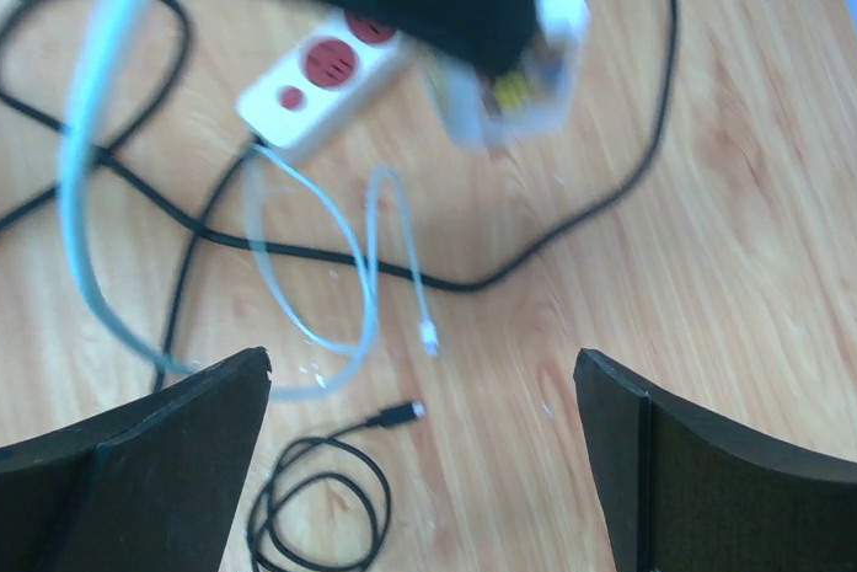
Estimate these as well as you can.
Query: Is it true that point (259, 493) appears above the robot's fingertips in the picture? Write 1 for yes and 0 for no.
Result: 0.
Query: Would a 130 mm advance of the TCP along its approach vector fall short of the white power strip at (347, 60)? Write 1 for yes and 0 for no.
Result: 1
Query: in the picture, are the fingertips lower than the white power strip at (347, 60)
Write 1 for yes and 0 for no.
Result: 1.
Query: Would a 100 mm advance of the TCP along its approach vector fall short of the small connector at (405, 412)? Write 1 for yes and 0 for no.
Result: 0
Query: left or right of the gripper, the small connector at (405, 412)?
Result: Confirmed: left.
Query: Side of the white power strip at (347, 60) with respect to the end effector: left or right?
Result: The answer is left.
